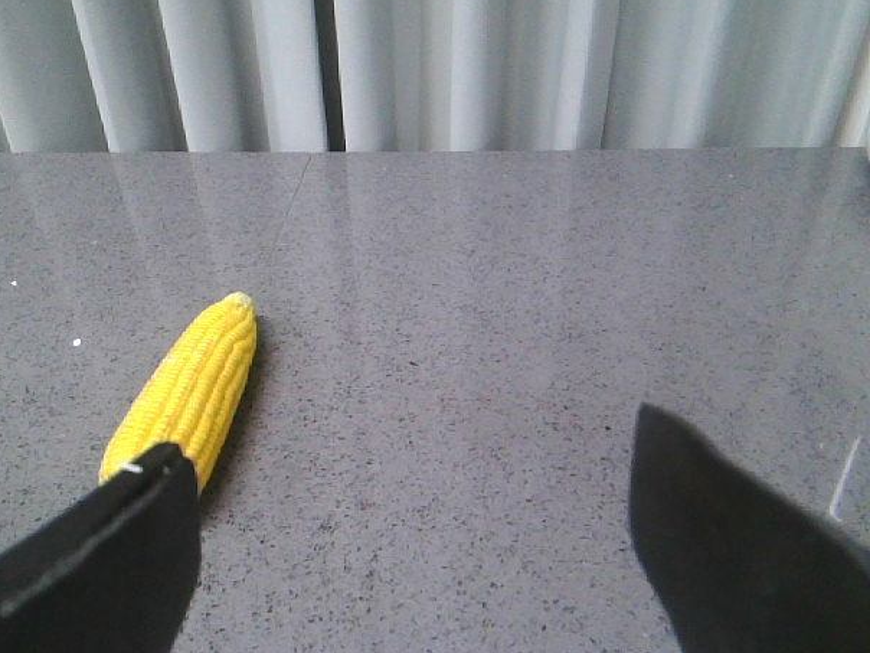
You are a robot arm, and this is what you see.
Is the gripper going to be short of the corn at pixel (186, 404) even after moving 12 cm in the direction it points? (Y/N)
Y
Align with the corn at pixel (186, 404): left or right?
Left
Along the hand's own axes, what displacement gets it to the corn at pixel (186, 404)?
Left 11.6 cm, down 11.0 cm and forward 22.2 cm
